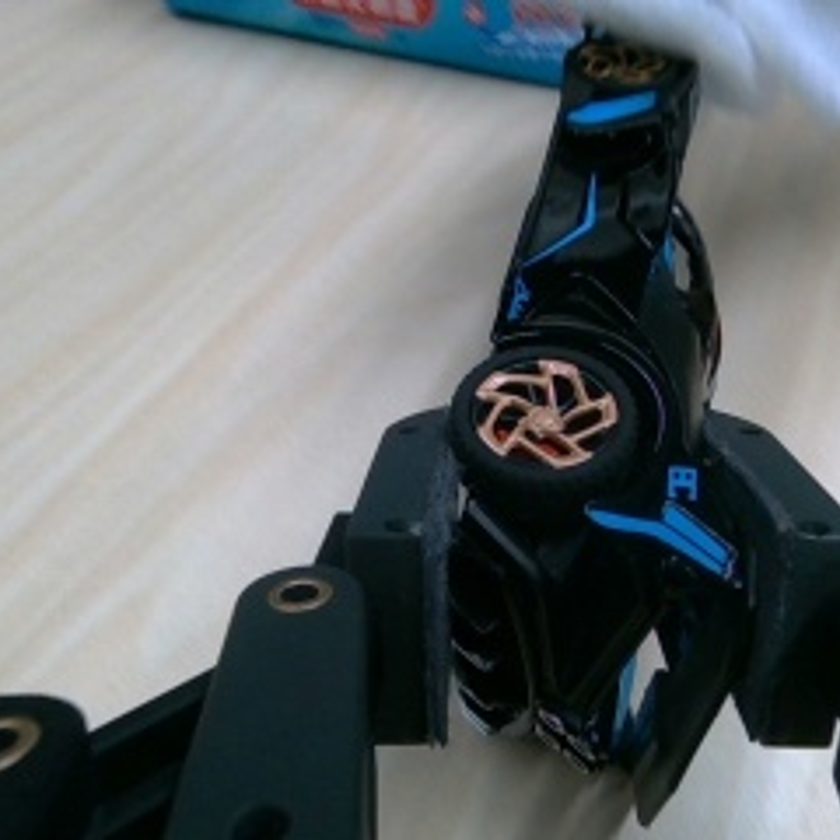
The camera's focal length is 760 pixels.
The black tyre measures 1.9cm across.
